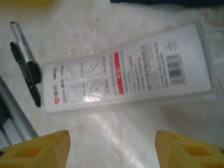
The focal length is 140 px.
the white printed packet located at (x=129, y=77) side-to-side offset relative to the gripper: 21 millimeters to the right
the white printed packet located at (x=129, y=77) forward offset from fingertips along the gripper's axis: 85 millimeters
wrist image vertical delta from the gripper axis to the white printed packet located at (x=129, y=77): 9 millimeters up
